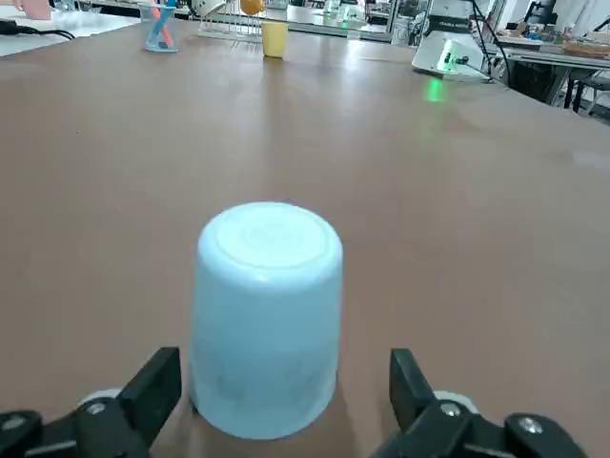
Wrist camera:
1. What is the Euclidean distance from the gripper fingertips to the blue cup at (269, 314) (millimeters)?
35mm
